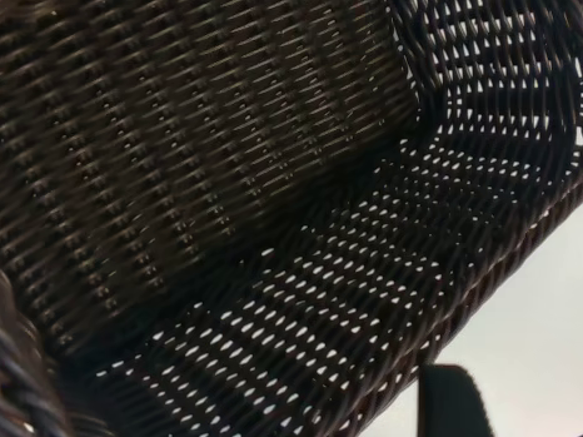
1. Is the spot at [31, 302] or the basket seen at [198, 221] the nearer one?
spot at [31, 302]
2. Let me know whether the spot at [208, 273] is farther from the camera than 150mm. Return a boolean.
True
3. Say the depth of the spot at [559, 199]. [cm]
25.2
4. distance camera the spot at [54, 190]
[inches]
8.2
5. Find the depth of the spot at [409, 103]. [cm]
29.5
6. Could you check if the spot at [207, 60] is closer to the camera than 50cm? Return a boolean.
True
